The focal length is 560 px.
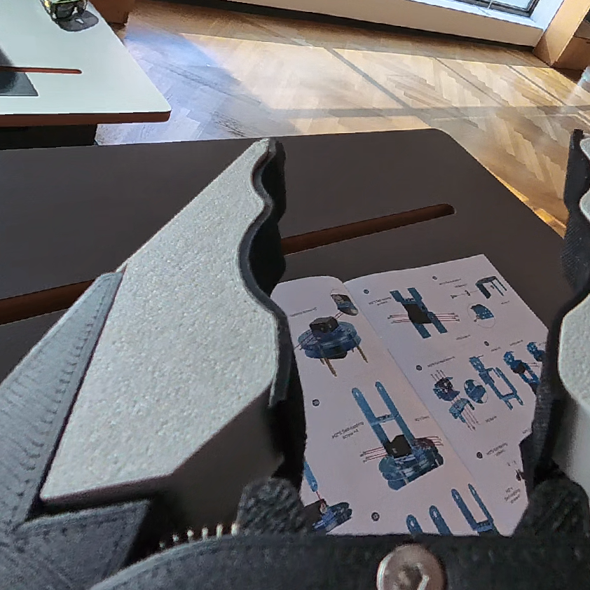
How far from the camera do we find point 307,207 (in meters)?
0.604

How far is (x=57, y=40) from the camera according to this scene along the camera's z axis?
148.8 cm

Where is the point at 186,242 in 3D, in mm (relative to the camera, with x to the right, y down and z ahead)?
(-17, -10, 104)

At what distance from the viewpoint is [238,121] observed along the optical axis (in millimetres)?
2744

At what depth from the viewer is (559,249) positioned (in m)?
0.719

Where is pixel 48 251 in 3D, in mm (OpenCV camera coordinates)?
(-173, -38, 473)

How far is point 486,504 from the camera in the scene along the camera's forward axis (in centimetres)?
42.5

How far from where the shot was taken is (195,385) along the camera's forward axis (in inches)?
3.17

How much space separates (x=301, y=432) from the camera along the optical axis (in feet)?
0.291

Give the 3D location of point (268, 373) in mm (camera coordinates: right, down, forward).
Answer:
(-2, 9, 80)

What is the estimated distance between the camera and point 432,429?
1.480 ft

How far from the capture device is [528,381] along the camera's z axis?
1.728ft
